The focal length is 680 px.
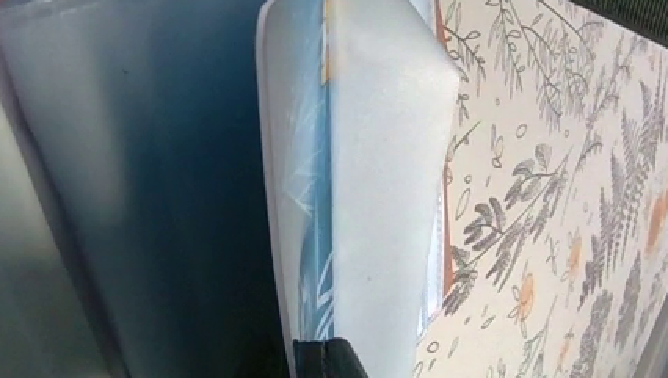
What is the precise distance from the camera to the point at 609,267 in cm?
34.3

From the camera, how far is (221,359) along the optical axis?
99 mm

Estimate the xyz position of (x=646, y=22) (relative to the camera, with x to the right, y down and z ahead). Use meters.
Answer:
(0.050, -0.027, 0.110)

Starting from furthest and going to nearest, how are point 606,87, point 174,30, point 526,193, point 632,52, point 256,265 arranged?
point 632,52, point 606,87, point 526,193, point 256,265, point 174,30

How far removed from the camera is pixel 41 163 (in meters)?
0.070

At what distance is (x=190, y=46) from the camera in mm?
81

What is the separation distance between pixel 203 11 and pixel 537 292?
0.635 ft

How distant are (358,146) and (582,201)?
202 mm

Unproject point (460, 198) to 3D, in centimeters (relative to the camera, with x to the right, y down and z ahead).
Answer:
(3.1, 0.2, 16.9)

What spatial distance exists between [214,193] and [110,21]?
2.8cm

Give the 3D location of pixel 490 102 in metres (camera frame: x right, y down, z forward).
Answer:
(0.039, -0.022, 0.174)

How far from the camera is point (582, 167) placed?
264mm

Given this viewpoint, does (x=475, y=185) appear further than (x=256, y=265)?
Yes

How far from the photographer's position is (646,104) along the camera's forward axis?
34.8 cm

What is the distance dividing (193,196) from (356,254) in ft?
0.092

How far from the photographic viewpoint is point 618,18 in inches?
4.36

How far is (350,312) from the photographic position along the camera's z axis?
0.352 ft

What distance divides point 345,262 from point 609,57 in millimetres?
204

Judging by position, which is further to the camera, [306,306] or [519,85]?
[519,85]

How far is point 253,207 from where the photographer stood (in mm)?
98

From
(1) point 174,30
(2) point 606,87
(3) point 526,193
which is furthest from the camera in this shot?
(2) point 606,87
